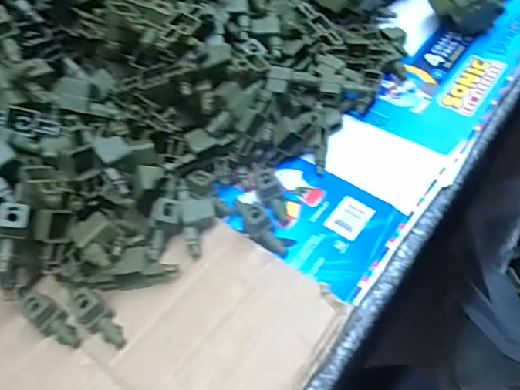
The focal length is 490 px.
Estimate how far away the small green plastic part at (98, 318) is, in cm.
34.5
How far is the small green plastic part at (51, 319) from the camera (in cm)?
34.4
